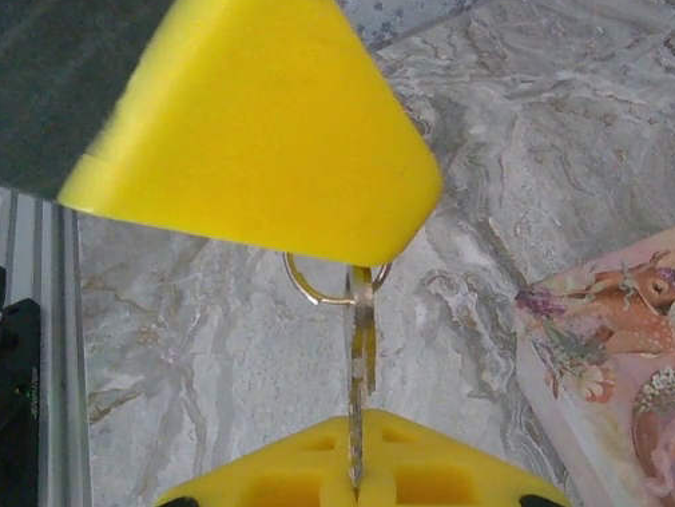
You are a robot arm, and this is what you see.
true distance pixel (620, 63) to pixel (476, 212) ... 22.1cm.
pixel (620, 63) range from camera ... 47.4cm.
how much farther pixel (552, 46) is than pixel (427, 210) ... 44.6cm.
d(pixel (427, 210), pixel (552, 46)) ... 53.2cm.
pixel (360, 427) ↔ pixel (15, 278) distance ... 52.3cm.
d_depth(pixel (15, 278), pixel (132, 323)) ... 6.9cm.
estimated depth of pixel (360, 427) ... 8.1cm.
